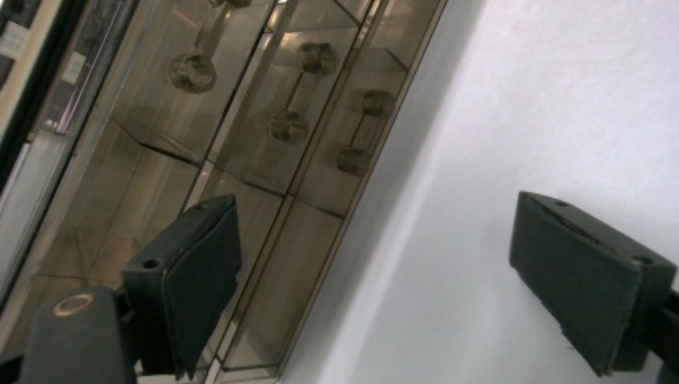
- the spot at (359,138)-the spot at (96,279) closer to camera: the spot at (96,279)
- the spot at (633,127)-the spot at (144,277) closer to camera: the spot at (144,277)
- the spot at (229,44)-the spot at (389,164) closer to camera: the spot at (229,44)
- est. distance the spot at (144,277) to the spot at (633,127): 12.9 centimeters
- measured distance the spot at (96,279) to the spot at (229,44): 7.8 centimeters
- viewer distance to the spot at (564,128): 11.1 centimeters
- true distance the spot at (359,138) to the spot at (564,128): 7.3 centimeters
